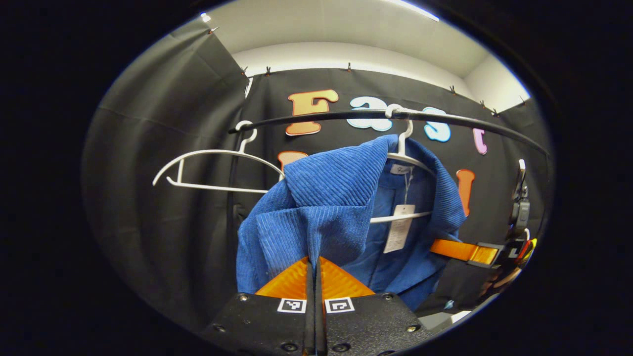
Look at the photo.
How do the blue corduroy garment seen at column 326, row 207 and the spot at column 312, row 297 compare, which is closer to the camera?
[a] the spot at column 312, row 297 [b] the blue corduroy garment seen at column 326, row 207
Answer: [a] the spot at column 312, row 297
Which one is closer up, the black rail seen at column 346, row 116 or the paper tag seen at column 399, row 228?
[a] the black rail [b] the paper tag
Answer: [b] the paper tag
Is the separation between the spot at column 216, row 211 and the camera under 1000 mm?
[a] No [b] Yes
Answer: [b] Yes
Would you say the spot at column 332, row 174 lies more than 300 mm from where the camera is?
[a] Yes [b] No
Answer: [b] No
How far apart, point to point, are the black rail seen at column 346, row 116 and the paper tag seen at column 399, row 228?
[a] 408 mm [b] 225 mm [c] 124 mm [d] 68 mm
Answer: [b] 225 mm
